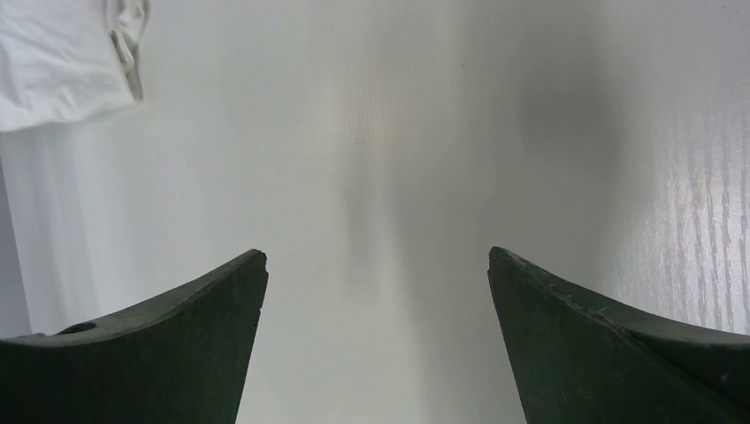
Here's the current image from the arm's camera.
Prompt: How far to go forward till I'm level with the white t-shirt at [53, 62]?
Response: Something like 0.261 metres.

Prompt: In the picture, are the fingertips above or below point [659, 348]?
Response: The fingertips appear above point [659, 348] in the picture.

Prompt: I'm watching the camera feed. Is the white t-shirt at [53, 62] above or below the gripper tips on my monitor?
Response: The white t-shirt at [53, 62] appears above the gripper tips in the picture.

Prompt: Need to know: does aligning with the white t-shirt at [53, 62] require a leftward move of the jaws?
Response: yes

